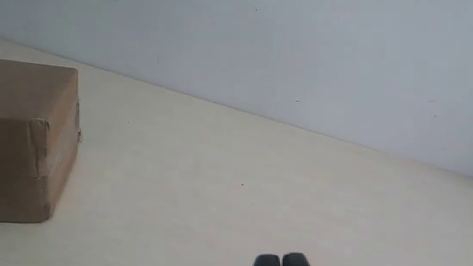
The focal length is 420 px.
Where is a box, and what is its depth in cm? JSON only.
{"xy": [35, 142], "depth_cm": 34.5}
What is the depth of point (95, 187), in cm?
44.9
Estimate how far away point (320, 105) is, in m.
0.662
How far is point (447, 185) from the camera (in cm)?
62.9
